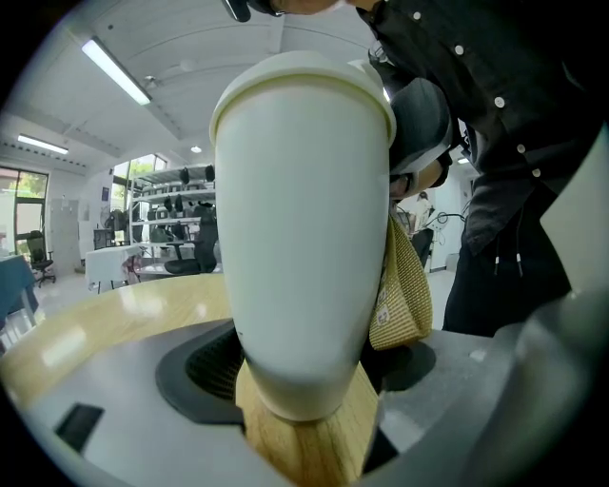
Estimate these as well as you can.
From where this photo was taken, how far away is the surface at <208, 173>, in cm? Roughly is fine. 182 centimeters
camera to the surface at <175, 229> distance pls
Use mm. 1822 millimeters
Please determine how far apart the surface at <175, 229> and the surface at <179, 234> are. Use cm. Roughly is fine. 10 centimeters
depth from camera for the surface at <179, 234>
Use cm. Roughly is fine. 185 centimeters
